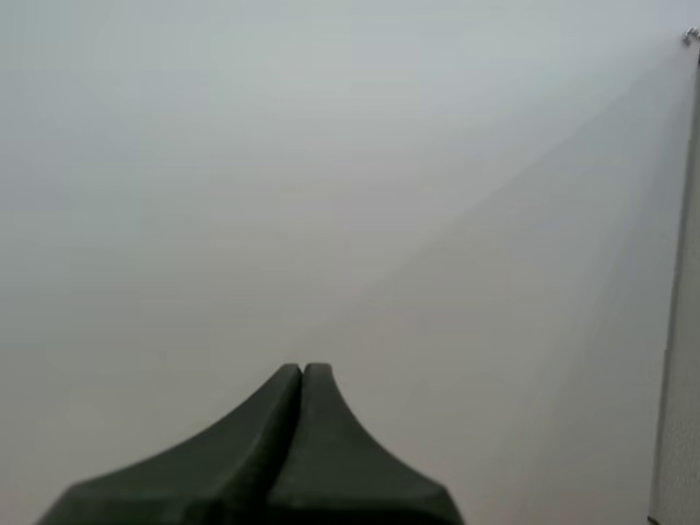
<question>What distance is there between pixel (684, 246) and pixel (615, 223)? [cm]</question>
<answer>9.4 cm</answer>
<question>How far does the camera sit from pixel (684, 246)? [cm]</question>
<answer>49.9 cm</answer>
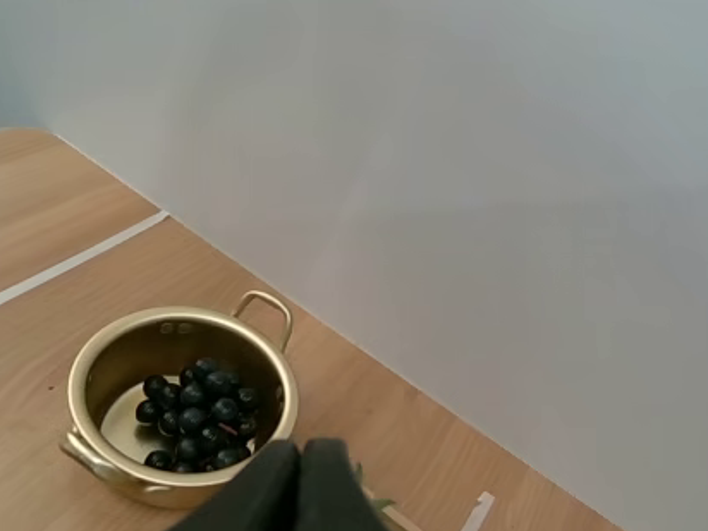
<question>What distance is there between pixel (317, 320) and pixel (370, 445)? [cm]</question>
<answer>15.5 cm</answer>
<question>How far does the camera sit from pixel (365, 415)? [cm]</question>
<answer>61.7 cm</answer>
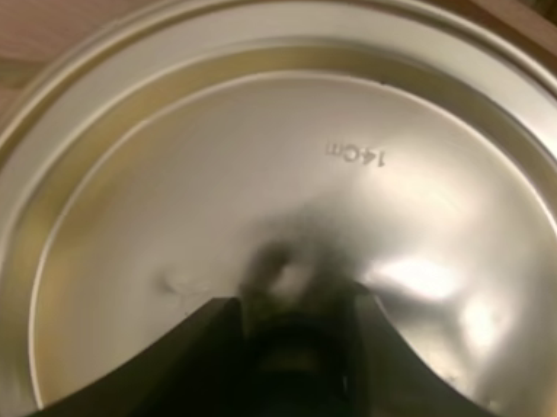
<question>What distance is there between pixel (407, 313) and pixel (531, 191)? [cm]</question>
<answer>4.2 cm</answer>
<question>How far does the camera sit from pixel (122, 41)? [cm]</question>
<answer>13.2 cm</answer>
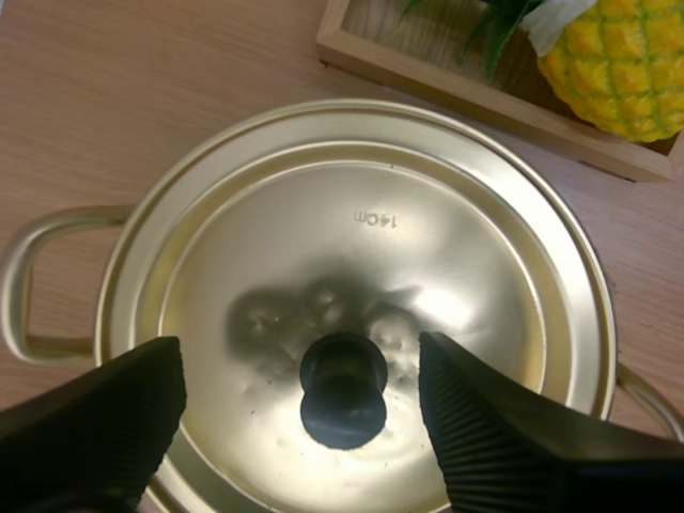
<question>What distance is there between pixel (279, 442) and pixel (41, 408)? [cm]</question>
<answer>8.9 cm</answer>
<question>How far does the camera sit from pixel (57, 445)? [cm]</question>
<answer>6.9 cm</answer>
